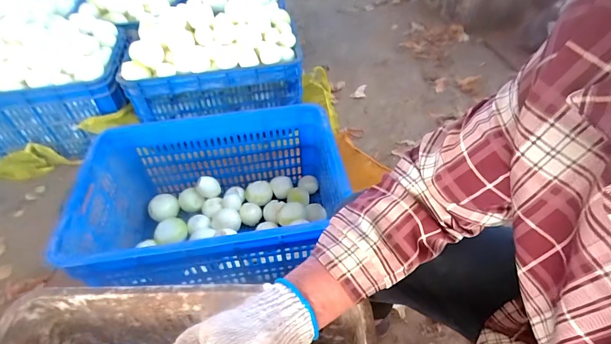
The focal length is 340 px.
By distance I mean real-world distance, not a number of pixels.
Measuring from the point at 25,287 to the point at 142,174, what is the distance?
0.387m

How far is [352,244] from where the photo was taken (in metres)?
0.308

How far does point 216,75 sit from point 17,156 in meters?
0.697

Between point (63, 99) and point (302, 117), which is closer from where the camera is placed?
point (302, 117)

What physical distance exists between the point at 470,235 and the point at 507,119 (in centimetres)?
14.0

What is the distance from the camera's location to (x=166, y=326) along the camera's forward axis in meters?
0.574

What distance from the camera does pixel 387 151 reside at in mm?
1165

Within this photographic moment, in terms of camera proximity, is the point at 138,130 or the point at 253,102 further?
the point at 253,102

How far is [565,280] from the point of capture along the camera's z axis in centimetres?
21.2

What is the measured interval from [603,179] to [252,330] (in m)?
0.238

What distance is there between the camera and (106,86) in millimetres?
1056

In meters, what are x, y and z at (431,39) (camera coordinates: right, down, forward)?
(0.638, -0.671, 1.715)

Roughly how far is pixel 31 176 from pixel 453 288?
52.10 inches

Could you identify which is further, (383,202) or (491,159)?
(383,202)

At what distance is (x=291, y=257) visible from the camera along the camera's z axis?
0.684 m

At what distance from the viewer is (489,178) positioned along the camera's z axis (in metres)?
0.269

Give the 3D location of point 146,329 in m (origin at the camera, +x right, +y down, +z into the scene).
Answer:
(-0.274, 0.271, 0.582)

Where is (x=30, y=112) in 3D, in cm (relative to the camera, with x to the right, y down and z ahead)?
(-84.0, -18.1, 103.4)

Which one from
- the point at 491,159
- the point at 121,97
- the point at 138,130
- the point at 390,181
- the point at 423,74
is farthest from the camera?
the point at 423,74

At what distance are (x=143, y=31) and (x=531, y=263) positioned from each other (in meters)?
1.205

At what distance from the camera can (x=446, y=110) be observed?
133.2cm

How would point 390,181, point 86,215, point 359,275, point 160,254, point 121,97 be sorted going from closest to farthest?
point 359,275
point 390,181
point 160,254
point 86,215
point 121,97

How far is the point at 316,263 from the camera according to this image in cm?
30.0
